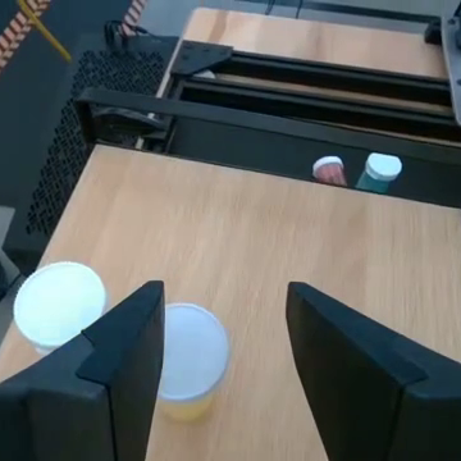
### Which half of the photo could you skip when looking for the white cap at [59, 305], right or left?
Right

### Does reaching the bottle at [383, 165] with the camera take a longer move than reaching the white cap at [59, 305]?
Yes

### If something is placed just left of the bottle at [383, 165] in the picture, is it on the side of the bottle at [383, 165] that faces the white cap at [59, 305]?
Yes

### Sharing only one half of the picture, right or left, which half would mostly leave out the bottle at [383, 165]?
Left

### A scan reads the image's pixels row by row starting from the top. Which does it reach first, the bottle at [383, 165] or the white cap at [59, 305]?
The bottle

